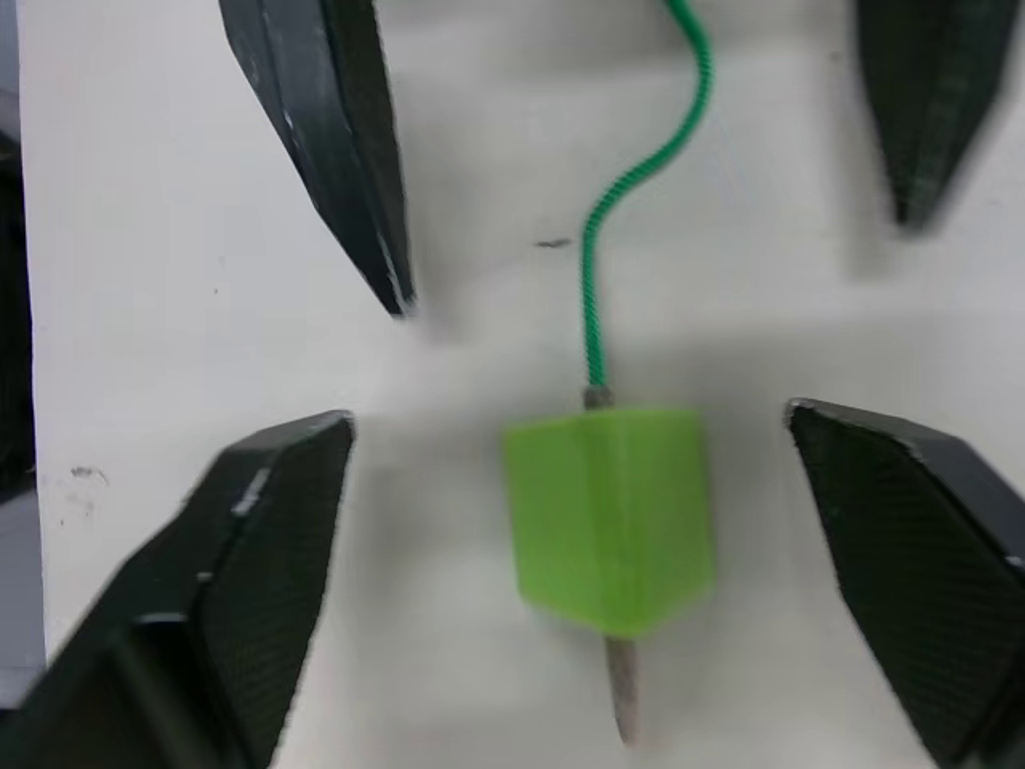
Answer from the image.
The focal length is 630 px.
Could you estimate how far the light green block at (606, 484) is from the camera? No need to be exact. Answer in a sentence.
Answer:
In this image, the depth of the light green block at (606, 484) is roughly 9 centimetres.
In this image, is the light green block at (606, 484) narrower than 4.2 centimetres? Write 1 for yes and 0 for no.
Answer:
1
